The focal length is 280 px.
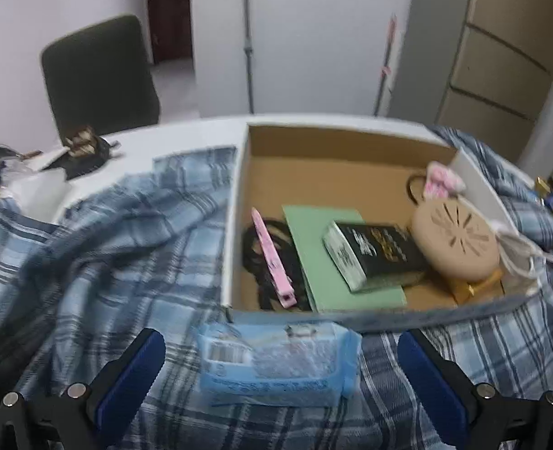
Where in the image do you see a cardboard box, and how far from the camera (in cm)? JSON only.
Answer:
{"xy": [237, 198], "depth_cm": 19.0}

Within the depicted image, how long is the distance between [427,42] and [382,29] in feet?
0.873

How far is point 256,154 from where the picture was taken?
27.3 centimetres

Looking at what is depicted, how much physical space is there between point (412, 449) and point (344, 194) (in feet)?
0.691

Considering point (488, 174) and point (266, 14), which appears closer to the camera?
point (488, 174)

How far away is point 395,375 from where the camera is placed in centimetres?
14.3

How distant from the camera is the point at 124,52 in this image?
66.3cm

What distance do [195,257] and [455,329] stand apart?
0.662 feet

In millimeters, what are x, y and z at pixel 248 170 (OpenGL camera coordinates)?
(-26, 49, -251)

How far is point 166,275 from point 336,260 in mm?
119

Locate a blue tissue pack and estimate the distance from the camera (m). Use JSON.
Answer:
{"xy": [278, 364], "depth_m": 0.116}

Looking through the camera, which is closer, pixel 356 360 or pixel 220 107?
pixel 356 360

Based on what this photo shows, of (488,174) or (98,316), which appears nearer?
(98,316)

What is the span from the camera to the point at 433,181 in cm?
25.0

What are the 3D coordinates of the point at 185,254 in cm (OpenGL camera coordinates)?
(-6.9, -2.1, -20.4)

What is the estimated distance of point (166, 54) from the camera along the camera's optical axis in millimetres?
3106

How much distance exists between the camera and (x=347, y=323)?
0.143 meters

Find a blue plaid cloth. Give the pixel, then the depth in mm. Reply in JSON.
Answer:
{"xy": [110, 261], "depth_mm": 176}

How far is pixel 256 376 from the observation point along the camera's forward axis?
114mm

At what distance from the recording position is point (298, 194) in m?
0.245
